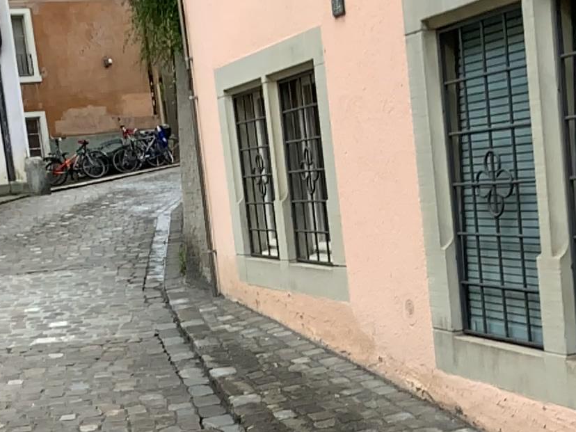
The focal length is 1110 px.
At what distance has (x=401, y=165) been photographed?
4.22m

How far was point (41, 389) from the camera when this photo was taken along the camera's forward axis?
4.94 metres

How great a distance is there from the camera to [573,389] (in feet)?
11.0

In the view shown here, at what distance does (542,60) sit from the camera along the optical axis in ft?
10.9

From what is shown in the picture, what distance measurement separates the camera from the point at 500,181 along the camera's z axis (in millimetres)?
3746

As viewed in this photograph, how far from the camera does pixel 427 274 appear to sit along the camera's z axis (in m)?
4.11

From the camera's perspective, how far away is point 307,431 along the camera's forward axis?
13.0 ft
